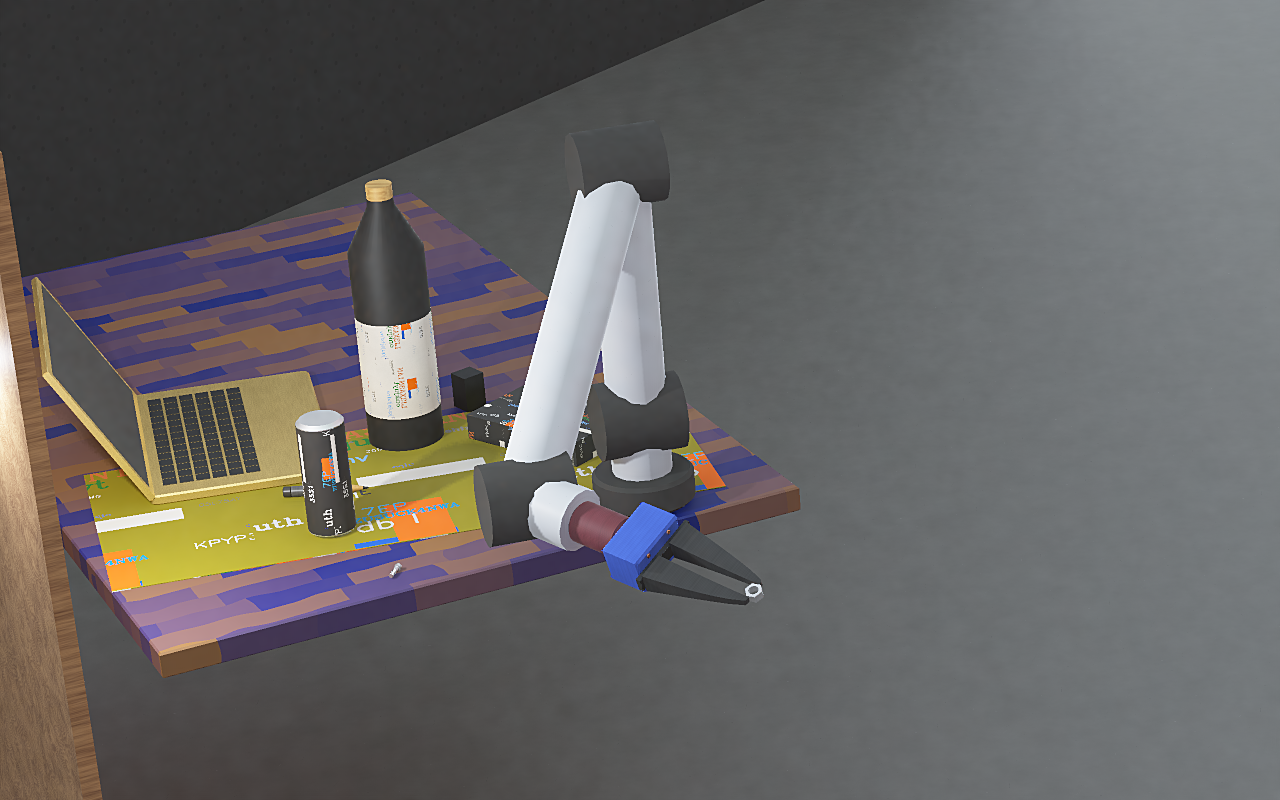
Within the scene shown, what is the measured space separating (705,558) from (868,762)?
130.3 centimetres

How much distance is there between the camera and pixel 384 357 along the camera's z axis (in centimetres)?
403.4

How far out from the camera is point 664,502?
384.9 centimetres

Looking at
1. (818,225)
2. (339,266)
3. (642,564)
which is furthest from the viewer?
(818,225)

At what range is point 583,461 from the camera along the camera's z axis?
400.2 cm

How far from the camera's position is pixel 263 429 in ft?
13.578

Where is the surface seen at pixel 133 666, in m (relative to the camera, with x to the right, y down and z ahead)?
(-0.742, 0.390, 5.181)

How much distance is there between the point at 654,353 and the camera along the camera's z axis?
381.3 cm

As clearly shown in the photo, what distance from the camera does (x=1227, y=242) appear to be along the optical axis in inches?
253.21

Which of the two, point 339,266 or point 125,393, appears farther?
point 339,266

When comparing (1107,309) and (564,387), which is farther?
(1107,309)

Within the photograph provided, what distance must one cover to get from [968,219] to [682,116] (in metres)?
0.916

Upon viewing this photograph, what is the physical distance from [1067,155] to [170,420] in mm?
3128

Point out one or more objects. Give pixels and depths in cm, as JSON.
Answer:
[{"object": "laptop", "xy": [177, 423], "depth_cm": 417.3}, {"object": "block", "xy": [468, 389], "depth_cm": 416.1}]

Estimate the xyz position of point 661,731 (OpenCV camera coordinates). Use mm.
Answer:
(30, 456, 4867)

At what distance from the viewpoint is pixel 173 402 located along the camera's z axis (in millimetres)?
4235

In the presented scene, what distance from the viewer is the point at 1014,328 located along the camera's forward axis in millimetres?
6128

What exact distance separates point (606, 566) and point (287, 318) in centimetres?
101.7
